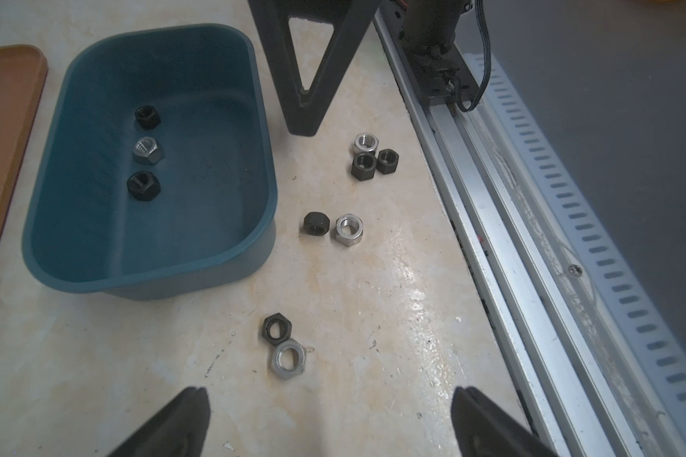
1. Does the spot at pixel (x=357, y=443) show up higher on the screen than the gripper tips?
no
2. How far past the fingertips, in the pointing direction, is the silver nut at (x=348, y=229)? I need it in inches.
6.3 in
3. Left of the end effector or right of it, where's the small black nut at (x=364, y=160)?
right
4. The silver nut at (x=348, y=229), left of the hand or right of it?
right
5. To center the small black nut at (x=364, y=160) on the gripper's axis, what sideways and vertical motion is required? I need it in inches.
right 1.7 in, up 1.5 in
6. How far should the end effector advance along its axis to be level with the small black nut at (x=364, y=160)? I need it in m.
0.210 m
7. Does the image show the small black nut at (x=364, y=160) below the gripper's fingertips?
no
